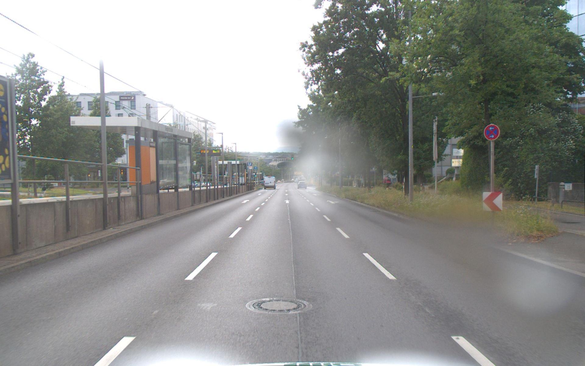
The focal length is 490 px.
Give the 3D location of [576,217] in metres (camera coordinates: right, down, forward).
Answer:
(10.38, 1.32, 18.31)

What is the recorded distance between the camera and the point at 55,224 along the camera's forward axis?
11.0m

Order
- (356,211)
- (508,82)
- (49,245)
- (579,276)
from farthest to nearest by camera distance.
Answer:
(356,211) → (508,82) → (49,245) → (579,276)

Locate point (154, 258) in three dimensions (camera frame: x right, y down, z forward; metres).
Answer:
(-2.88, 1.51, 9.94)

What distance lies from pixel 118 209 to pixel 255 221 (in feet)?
18.8

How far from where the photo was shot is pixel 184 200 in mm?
24822

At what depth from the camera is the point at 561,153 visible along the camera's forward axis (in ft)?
85.2

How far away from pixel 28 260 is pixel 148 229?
6.72 m

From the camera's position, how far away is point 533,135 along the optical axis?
26.5m

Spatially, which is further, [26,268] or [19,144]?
[19,144]

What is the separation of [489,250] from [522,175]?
1762 centimetres

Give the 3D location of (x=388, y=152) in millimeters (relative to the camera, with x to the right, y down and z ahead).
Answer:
(4759, -1350, 25583)

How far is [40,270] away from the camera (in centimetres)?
861

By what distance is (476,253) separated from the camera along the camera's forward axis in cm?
1070

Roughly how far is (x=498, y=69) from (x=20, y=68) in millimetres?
48523

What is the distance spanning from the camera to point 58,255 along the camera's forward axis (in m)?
9.74

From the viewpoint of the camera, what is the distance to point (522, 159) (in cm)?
2648

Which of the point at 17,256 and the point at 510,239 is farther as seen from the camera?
the point at 510,239

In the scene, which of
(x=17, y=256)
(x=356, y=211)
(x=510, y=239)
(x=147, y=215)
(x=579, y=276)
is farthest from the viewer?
(x=356, y=211)

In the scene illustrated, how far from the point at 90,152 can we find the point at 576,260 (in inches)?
2798

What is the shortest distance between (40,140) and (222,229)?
1611 inches

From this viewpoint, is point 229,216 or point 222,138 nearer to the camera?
point 229,216

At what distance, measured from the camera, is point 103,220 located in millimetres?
13833
